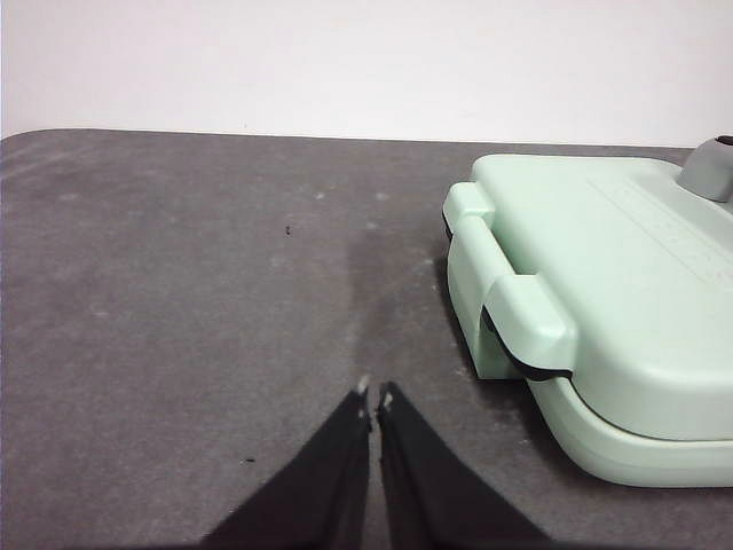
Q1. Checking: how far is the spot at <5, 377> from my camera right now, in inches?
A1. 11.5 in.

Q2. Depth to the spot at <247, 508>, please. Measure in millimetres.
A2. 74 mm.

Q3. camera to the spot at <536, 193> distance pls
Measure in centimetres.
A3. 33.4 cm.

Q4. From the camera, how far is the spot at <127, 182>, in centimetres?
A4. 53.6 cm.

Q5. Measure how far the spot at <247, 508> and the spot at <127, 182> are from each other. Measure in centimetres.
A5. 53.4 cm.

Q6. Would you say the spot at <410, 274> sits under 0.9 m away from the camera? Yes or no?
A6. Yes.

